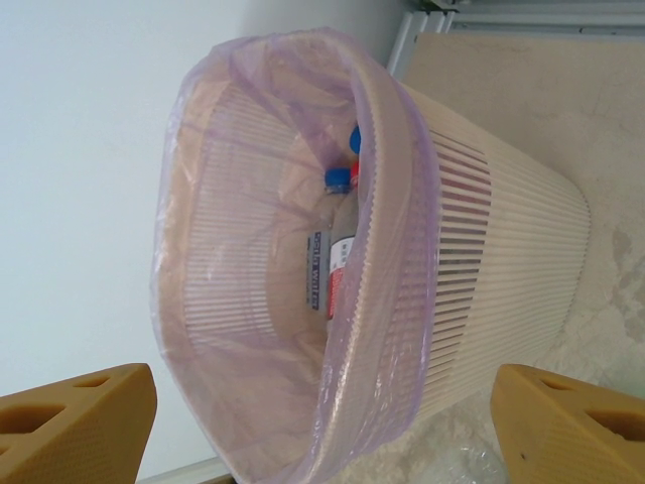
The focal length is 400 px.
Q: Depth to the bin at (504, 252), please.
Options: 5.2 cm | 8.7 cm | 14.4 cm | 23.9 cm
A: 23.9 cm
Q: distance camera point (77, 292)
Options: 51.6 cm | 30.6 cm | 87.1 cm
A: 51.6 cm
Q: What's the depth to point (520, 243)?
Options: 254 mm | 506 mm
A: 254 mm
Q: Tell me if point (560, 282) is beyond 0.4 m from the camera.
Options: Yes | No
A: No
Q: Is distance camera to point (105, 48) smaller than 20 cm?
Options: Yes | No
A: No
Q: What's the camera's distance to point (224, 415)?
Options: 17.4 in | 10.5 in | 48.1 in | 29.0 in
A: 10.5 in
